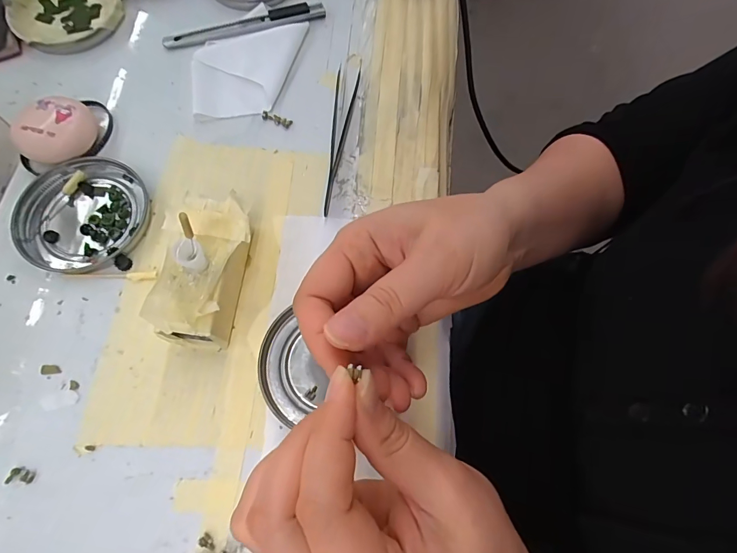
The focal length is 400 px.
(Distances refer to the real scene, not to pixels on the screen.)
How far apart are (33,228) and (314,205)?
179mm

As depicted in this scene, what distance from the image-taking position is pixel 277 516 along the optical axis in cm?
12.7

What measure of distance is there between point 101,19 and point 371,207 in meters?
0.27

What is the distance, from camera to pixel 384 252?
180mm

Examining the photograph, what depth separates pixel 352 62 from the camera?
30.7 cm

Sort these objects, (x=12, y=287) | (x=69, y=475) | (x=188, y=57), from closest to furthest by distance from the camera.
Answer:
(x=69, y=475) < (x=12, y=287) < (x=188, y=57)

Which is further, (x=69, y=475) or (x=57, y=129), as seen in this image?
(x=57, y=129)

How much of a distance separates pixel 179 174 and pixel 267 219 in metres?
0.07

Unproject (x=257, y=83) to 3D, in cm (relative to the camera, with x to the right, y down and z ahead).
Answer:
(-8.2, -14.2, 29.2)

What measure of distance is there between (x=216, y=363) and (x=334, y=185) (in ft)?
0.45

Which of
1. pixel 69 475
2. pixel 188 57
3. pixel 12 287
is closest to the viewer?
pixel 69 475

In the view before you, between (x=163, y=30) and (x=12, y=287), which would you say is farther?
(x=163, y=30)

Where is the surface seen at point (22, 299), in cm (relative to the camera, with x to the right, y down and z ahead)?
(-20.8, 1.4, 23.9)

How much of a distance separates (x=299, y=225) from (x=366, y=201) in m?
0.05

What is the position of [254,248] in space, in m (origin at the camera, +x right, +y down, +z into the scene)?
(-0.073, -0.018, 0.254)

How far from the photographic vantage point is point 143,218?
0.26 meters

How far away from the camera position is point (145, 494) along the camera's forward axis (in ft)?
0.68

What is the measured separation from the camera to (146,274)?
24.5 centimetres

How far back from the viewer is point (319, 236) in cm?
25.7

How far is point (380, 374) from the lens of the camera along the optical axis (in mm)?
162

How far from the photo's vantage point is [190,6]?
322 mm

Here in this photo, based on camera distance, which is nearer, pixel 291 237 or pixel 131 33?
pixel 291 237

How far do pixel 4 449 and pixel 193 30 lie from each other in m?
0.31
